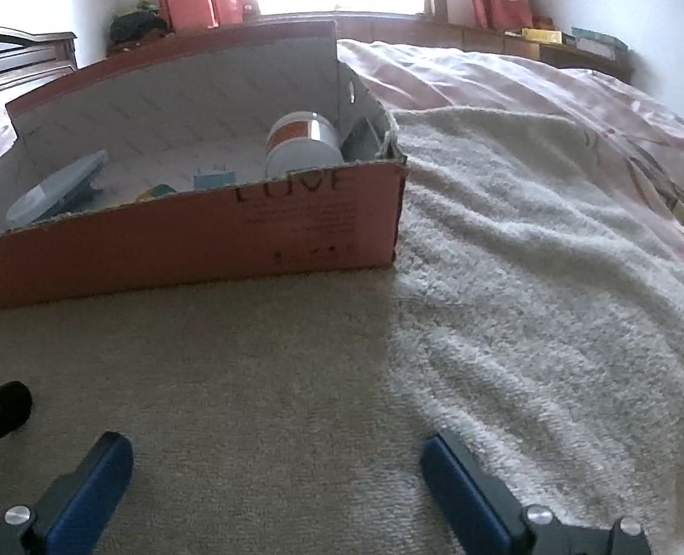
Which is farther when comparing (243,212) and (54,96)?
(54,96)

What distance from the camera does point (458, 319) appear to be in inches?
5.88

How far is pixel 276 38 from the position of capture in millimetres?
224

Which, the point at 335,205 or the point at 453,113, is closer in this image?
the point at 335,205

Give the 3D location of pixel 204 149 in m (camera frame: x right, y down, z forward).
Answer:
(-0.100, -0.101, 0.260)

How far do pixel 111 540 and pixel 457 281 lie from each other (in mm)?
173

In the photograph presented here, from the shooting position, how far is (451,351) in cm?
13.8

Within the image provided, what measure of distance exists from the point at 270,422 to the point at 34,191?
0.216 m

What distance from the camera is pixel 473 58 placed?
52.1cm

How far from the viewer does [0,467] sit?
3.42 inches

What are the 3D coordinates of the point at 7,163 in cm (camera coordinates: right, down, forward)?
(-26.6, -11.1, 20.5)

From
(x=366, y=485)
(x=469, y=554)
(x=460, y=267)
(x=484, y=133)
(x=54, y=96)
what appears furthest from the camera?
(x=484, y=133)

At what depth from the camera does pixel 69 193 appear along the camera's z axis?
0.604 feet

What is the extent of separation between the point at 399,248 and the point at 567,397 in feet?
0.340

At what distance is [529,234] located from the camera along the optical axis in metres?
0.188

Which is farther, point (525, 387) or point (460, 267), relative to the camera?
point (460, 267)

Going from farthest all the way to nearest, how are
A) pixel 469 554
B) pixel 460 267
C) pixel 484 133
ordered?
pixel 484 133 → pixel 460 267 → pixel 469 554

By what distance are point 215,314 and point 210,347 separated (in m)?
0.017

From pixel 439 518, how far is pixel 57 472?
13.6 cm

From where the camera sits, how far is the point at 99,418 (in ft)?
0.363

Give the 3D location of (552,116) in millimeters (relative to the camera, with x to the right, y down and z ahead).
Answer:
(216, -166, 305)

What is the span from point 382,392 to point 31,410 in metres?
0.146

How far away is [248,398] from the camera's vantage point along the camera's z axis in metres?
0.122
